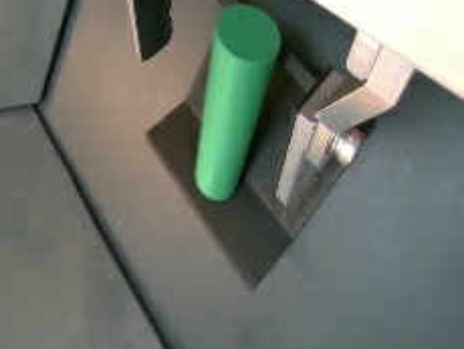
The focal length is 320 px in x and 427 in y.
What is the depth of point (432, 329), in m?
0.18
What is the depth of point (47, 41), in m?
0.35
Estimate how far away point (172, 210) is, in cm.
28.6
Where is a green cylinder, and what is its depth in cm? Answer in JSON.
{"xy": [247, 43], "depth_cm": 14.8}
